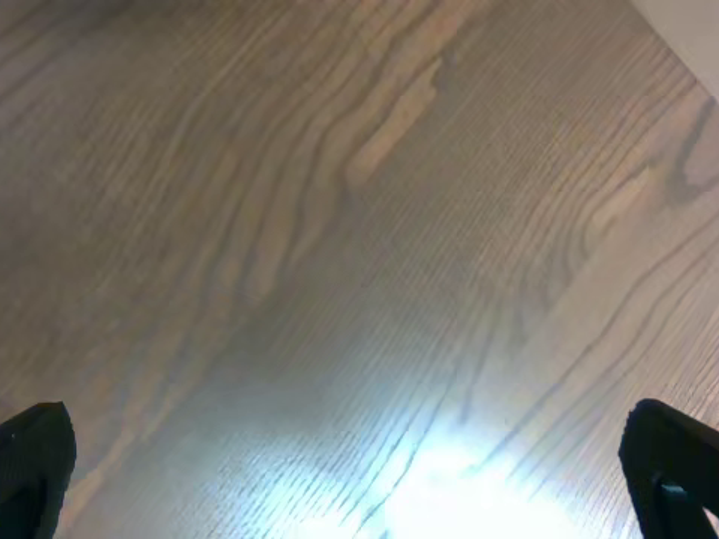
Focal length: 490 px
Given the spot at pixel <637, 156> and the spot at pixel <111, 330>, return the one farther from the camera.
[1] the spot at pixel <637, 156>
[2] the spot at pixel <111, 330>
-> 1
What's the camera depth reading for the spot at pixel <168, 381>?
[1] 159.2 cm
[2] 32.9 cm
[3] 350.1 cm
[4] 72.4 cm
-> 2
Depth of the spot at pixel <457, 354> from the viewer?
[1] 61.2 cm
[2] 37.4 cm
-> 2
Which is nearer to the camera, would you say: the spot at pixel <35, 44> or the spot at pixel <701, 316>?
[1] the spot at pixel <701, 316>
[2] the spot at pixel <35, 44>
-> 2
Give an estimate of the distance between the spot at pixel <186, 126> and the spot at pixel <637, 156>.
[1] 22.6 cm
[2] 35.7 cm
-> 2
what is distance of the spot at pixel <186, 126> to the camera
[1] 22.7 cm
[2] 67.8 cm
[3] 47.1 cm
[4] 32.7 cm
-> 4
